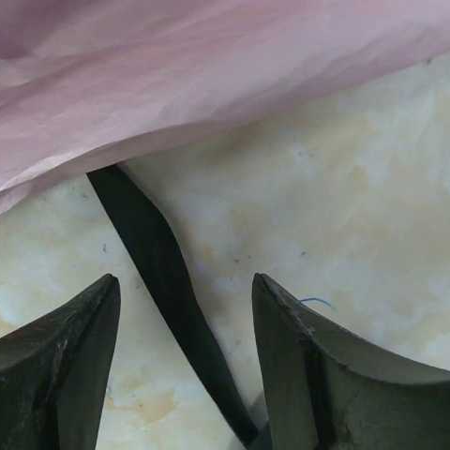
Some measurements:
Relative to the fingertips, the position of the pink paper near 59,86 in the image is higher.
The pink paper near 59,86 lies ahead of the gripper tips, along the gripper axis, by 0.02m.
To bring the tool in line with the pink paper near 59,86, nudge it left.
